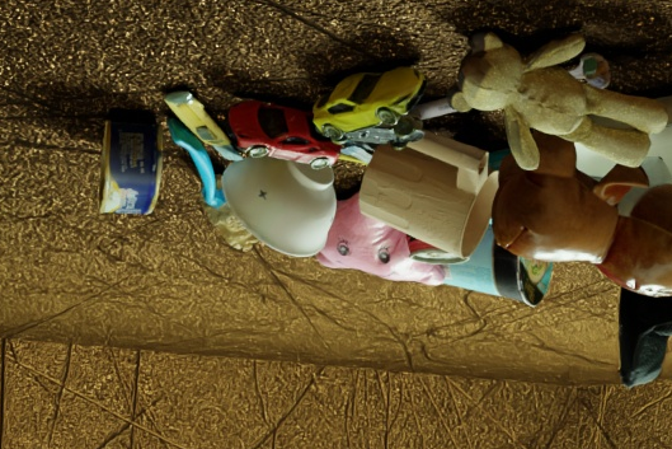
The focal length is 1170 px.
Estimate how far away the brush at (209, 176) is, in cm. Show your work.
Edges: (172, 116), (243, 250)
Real size across the view ≈ 14.8 cm
Size in the image = √((243 − 172)² + (250 − 116)²) = 152 px
Distance = focal length × real size ÷ size in the image = 1170 × 14.8 ÷ 152 = 113.9 cm
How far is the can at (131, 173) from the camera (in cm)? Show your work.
Edges: (133, 120), (129, 214)
Real size across the view ≈ 8.6 cm
Size in the image = √((133 − 129)² + (214 − 120)²) = 94 px
Distance = focal length × real size ÷ size in the image = 1170 × 8.6 ÷ 94 = 107.0 cm
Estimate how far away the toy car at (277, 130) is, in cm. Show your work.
Edges: (230, 127), (341, 147)
Real size across the view ≈ 9.4 cm
Size in the image = √((341 − 230)² + (147 − 127)²) = 113 px
Distance = focal length × real size ÷ size in the image = 1170 × 9.4 ÷ 113 = 97.3 cm
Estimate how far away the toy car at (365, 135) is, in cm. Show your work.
Edges: (318, 130), (420, 120)
Real size across the view ≈ 8.5 cm
Size in the image = √((420 − 318)² + (130 − 120)²) = 102 px
Distance = focal length × real size ÷ size in the image = 1170 × 8.5 ÷ 102 = 97.5 cm
